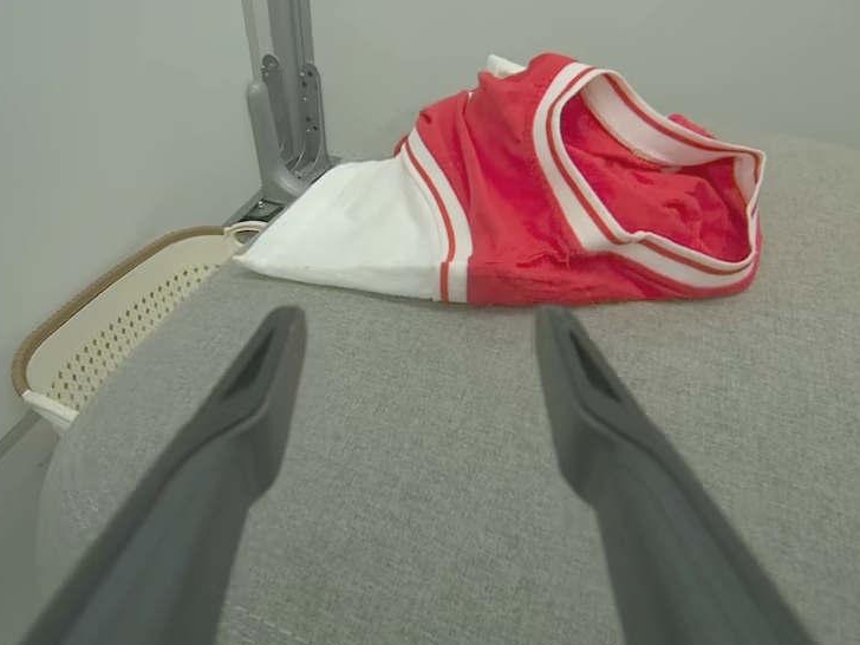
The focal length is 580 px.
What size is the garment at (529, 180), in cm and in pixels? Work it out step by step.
Real size ≈ 25.5 cm
Edge pixels: (316, 180), (763, 180)
Apparent size = 763 - 316 = 447 px
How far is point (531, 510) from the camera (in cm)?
21.2
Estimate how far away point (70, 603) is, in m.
0.06
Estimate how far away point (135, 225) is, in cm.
67.6
